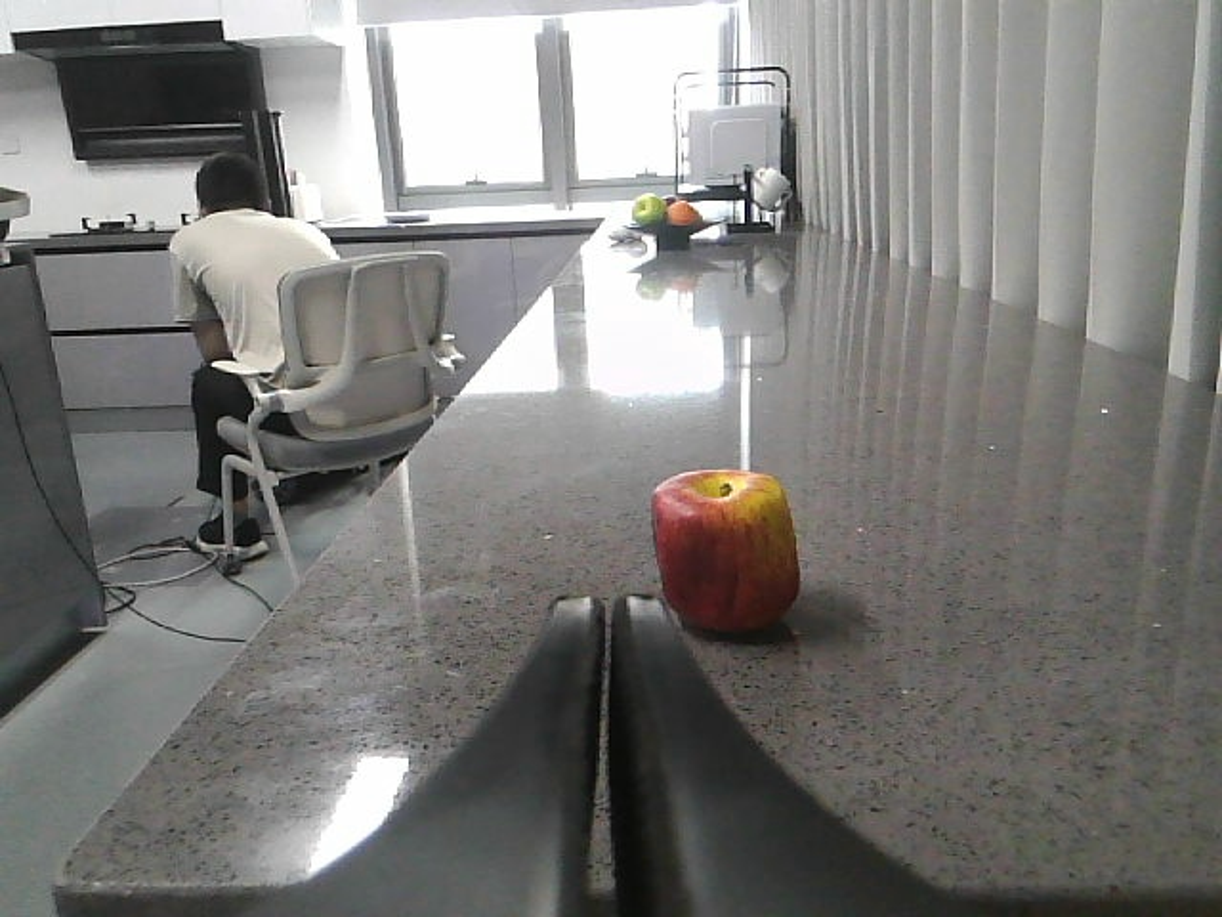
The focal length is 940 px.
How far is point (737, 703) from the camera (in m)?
0.371
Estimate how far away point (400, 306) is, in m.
2.259
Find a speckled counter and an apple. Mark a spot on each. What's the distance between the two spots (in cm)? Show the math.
Speckled counter: pixel (993, 631), depth: about 41.8 cm
Apple: pixel (728, 551), depth: about 40.2 cm
Difference across the image: about 12.5 cm
Depth difference = 41.8 - 40.2 = 1.6 cm
Straight-line distance = sqrt(difference across the image^2 + depth difference^2) = sqrt(12.5^2 + 1.6^2) = 12.6 cm
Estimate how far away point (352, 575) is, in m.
0.515
